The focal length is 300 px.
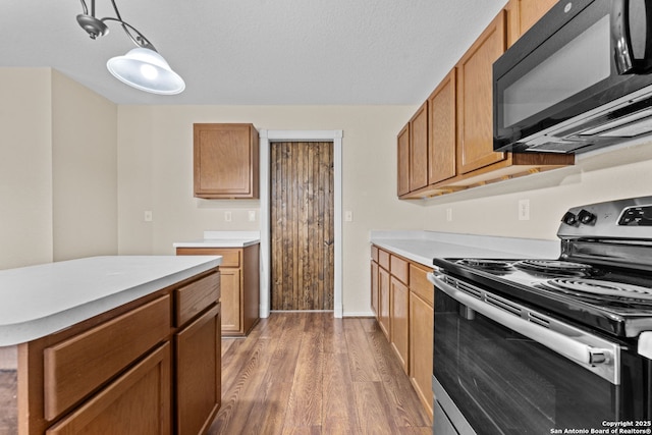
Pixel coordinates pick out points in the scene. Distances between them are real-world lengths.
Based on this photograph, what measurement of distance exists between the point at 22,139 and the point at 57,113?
1.17 ft

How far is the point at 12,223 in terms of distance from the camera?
2650 millimetres

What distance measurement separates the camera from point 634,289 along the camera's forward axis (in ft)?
2.45

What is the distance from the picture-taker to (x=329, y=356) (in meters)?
2.40

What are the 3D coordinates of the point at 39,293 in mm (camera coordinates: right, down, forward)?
(-730, 194, 762)

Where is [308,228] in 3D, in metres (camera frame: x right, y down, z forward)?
(-0.21, 0.13, 3.61)

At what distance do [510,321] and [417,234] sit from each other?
271 centimetres

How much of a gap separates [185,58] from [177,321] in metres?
2.26

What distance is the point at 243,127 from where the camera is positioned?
308 centimetres

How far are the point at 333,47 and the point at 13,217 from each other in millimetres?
3133

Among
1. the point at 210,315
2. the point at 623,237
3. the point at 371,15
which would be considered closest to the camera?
the point at 623,237

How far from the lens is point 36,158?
2678 mm

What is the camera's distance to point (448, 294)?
111cm

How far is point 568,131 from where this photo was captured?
1043 mm

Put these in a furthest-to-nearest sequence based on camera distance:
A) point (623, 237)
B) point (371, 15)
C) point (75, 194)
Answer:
point (75, 194), point (371, 15), point (623, 237)

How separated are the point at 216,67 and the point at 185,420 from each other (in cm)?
258

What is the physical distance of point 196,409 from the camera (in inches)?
49.2

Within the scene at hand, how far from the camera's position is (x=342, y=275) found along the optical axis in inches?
135

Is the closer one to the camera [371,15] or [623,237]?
[623,237]

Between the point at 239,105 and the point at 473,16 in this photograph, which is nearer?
the point at 473,16

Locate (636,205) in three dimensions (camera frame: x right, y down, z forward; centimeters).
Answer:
(102, -4, 98)

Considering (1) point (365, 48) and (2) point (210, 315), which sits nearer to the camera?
(2) point (210, 315)

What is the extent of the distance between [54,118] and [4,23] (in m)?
0.81
